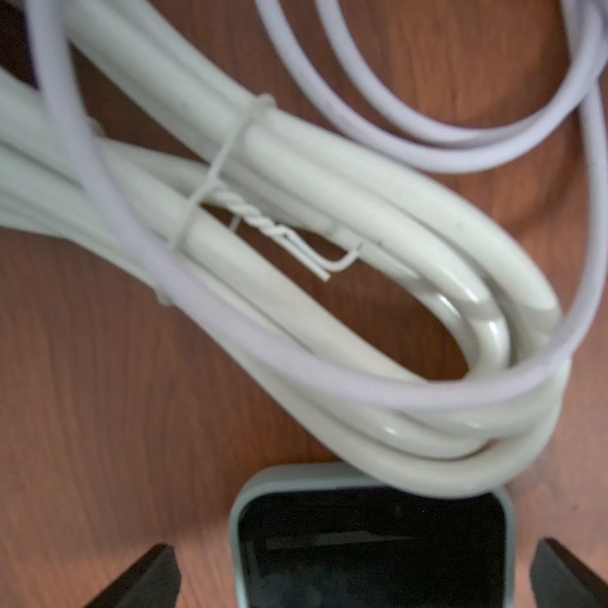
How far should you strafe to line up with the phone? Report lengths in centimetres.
0.4 centimetres to the right.
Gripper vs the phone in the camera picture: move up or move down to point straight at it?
Down.
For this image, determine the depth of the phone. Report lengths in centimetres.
10.6 centimetres.
